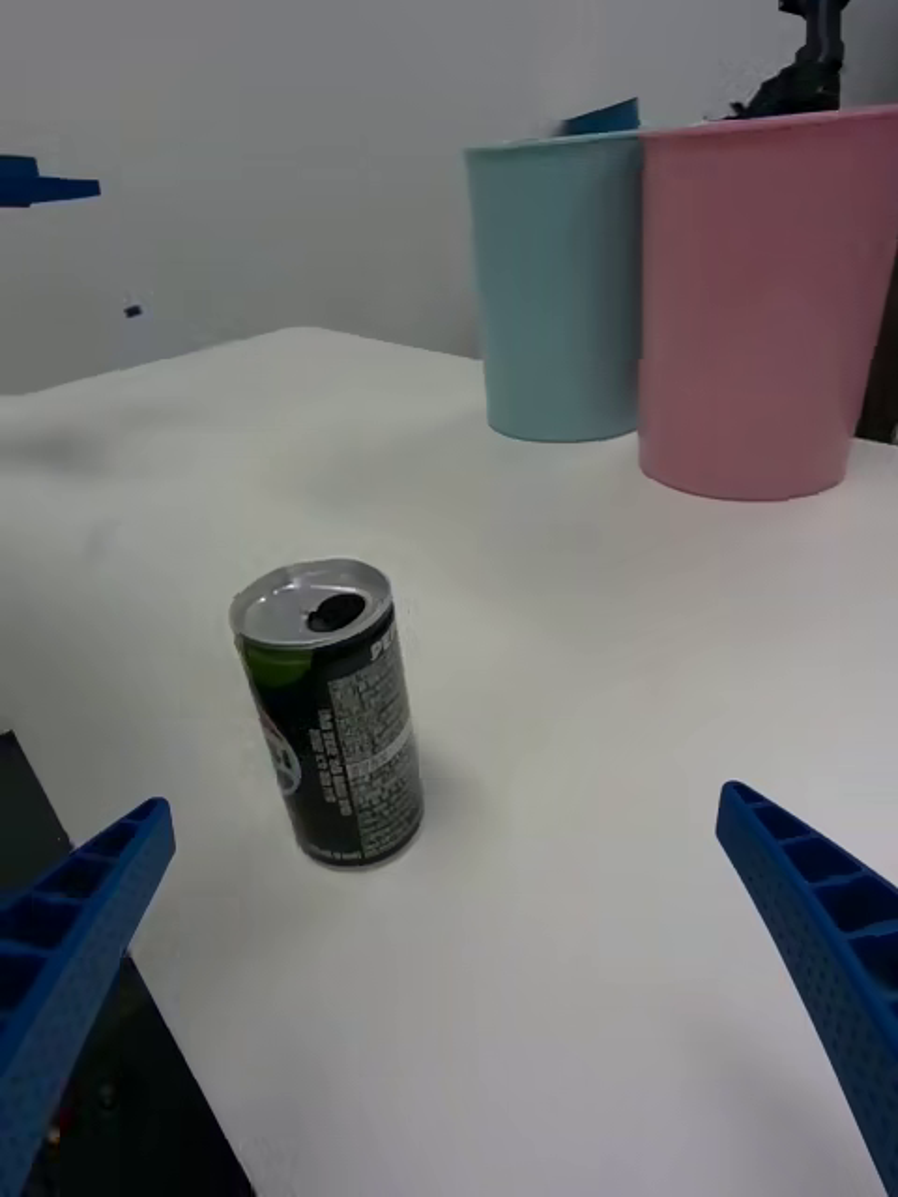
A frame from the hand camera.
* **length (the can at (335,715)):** 113 millimetres
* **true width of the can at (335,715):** 50 millimetres
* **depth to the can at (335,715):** 232 millimetres
